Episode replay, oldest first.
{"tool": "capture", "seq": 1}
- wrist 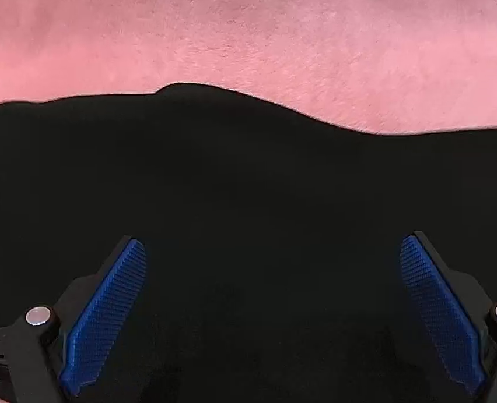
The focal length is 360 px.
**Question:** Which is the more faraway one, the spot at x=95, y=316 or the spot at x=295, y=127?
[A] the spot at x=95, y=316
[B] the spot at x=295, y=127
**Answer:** B

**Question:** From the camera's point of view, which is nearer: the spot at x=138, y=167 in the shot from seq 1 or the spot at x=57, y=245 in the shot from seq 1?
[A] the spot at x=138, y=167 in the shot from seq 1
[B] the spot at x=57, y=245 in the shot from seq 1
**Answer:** B

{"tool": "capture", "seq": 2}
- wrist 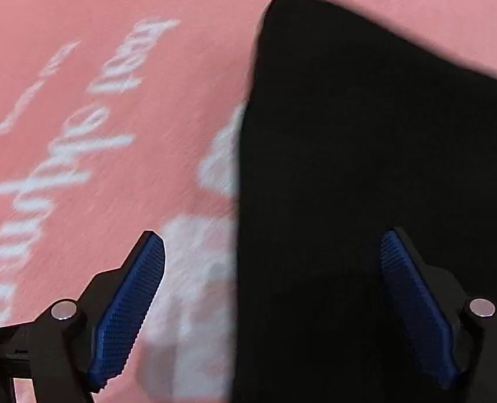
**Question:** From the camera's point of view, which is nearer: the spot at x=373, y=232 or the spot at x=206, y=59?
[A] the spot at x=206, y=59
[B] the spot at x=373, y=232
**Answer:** B

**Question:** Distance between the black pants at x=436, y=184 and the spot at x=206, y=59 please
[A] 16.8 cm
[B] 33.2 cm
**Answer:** A

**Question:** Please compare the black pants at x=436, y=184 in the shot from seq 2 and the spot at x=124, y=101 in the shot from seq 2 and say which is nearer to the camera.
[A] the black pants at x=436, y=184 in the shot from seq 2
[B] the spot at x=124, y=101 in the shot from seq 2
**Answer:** A

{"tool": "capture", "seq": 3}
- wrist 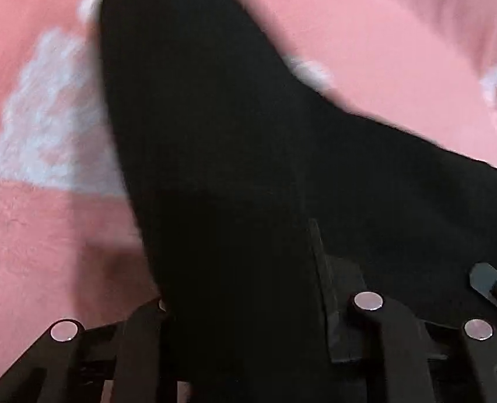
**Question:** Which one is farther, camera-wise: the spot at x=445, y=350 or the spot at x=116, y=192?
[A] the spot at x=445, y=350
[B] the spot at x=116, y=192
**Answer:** B

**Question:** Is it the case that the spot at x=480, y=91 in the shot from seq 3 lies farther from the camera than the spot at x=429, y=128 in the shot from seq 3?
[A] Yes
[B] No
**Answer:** A

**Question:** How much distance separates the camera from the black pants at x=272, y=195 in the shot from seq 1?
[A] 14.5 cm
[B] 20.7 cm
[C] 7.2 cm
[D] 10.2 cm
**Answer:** B

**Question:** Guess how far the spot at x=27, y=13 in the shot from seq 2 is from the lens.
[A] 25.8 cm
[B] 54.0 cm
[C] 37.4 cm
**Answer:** A

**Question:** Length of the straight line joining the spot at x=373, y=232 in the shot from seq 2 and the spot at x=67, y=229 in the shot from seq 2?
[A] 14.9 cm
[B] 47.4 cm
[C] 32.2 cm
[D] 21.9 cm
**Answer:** A

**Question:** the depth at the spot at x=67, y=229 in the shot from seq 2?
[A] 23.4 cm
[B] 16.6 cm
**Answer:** B

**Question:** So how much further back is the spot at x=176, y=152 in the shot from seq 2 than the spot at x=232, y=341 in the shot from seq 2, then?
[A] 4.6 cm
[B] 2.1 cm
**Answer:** A

